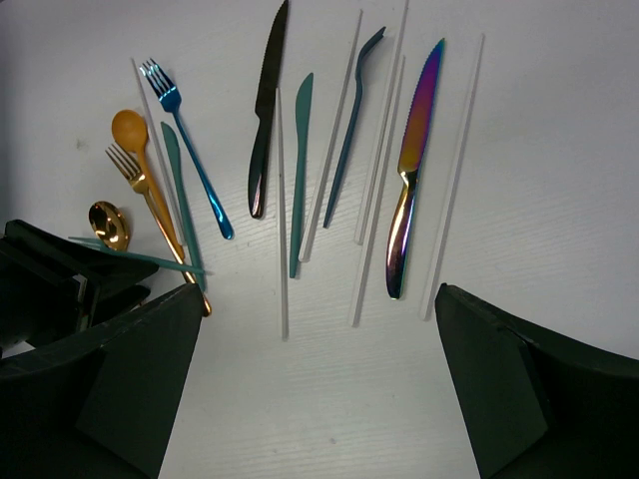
Prompt: To centre the iridescent purple knife @ (420, 117) by extending the frame, which side should I extend, left or right?
Response: right

Prompt: After the wrist spins the camera half a turn around its viewing axis, where would the teal knife @ (305, 94) be relative to the iridescent purple knife @ (420, 117): left or right?
Response: right

